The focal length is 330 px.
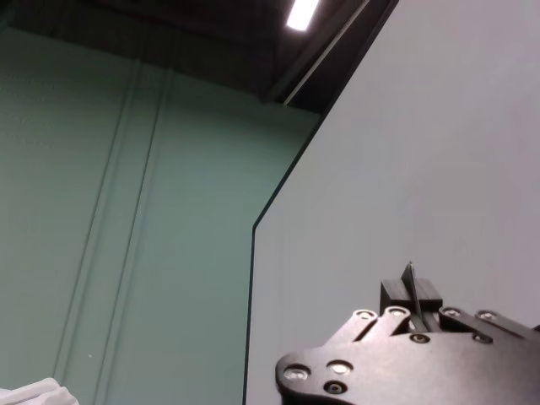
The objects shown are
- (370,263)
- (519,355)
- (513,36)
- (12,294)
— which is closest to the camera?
(519,355)

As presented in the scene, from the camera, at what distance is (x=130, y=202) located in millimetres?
1294

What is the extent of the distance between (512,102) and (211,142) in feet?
4.404

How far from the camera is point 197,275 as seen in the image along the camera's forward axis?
1.271m

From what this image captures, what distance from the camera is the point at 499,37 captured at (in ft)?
0.953

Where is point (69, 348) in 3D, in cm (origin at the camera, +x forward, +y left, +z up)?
(108.0, 65.7, -47.4)

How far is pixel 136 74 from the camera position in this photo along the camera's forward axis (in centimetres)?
151.4

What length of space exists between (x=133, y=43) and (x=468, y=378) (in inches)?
72.60

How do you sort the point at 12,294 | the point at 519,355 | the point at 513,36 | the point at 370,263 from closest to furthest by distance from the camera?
the point at 519,355
the point at 513,36
the point at 370,263
the point at 12,294

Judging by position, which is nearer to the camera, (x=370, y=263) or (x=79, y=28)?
(x=370, y=263)

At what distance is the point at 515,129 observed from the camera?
25.5cm

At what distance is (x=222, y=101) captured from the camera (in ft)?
5.316

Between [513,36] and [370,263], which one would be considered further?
[370,263]

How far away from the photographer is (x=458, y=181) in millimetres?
297

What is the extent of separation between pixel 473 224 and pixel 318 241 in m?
0.302

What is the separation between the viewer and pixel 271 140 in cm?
162.3

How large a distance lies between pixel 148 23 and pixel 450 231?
5.996 ft

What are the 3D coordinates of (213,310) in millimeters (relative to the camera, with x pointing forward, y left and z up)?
(1243, 213, -398)

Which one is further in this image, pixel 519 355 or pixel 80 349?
pixel 80 349

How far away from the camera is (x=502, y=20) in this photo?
0.953ft

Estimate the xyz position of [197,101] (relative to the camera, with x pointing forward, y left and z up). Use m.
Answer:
(1.570, 0.344, 0.485)

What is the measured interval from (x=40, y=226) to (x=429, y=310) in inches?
52.91

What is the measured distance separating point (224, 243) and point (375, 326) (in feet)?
4.118
